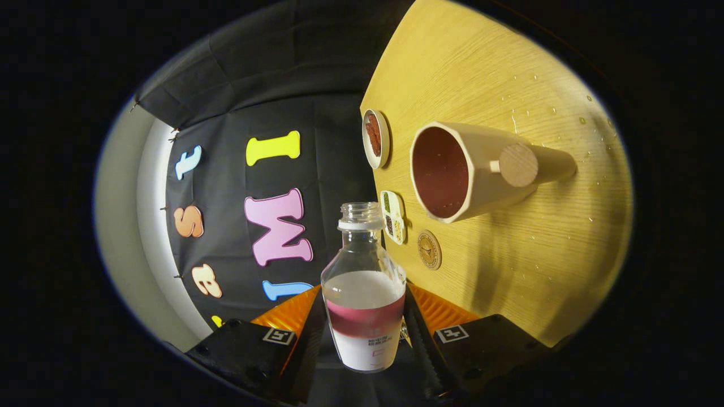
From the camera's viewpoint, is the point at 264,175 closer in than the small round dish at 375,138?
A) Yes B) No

B)

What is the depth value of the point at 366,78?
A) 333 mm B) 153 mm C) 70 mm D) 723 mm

D)

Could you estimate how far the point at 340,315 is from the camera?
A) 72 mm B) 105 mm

B)

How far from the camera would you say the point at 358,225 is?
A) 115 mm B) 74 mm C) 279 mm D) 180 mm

A)

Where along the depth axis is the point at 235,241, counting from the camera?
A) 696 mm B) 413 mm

A)

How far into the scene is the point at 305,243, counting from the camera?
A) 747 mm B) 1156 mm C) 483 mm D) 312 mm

A)

